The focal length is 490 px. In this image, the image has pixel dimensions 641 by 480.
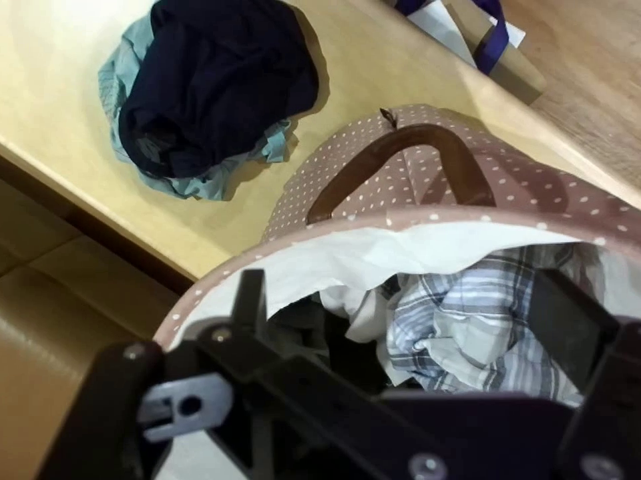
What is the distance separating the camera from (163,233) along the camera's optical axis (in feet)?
2.604

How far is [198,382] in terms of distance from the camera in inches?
4.35

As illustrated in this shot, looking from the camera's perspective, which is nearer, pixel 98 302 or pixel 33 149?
pixel 33 149

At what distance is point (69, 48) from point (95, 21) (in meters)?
0.060

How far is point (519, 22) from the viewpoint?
40.79 inches

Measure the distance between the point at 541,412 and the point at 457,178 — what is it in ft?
0.733

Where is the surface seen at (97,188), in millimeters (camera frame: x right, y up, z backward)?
(-359, 84, -782)

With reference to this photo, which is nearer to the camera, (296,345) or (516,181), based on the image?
(516,181)

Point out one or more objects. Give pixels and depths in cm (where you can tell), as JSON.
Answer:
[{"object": "navy cloth", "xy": [227, 87], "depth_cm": 56.1}, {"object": "blue-grey plaid cloth", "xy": [467, 319]}]

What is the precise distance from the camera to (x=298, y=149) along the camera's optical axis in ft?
2.339

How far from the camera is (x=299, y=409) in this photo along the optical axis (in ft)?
0.275

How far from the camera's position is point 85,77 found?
2.381 feet

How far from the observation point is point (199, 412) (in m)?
0.115

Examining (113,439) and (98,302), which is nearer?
(113,439)

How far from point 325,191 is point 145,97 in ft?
0.990

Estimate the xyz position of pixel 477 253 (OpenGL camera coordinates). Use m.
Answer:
(0.085, -0.007, -0.267)

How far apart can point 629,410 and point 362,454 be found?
4.9cm

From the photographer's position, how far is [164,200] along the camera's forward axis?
774 millimetres
